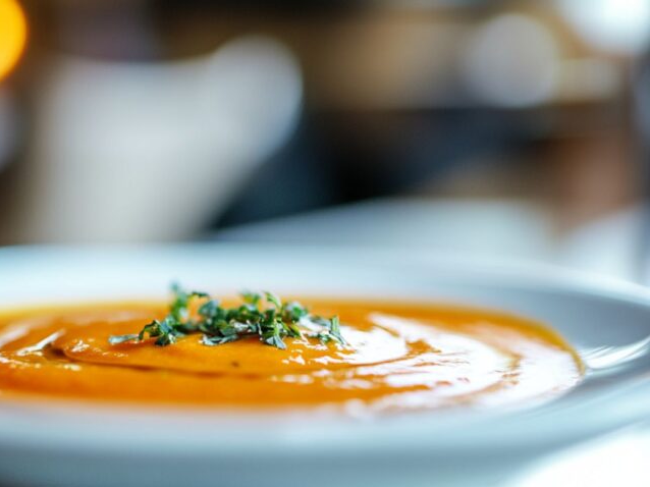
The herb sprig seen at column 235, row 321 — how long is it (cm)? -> close to 5.0 cm
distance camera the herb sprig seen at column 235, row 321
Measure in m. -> I'd say 0.320 m.
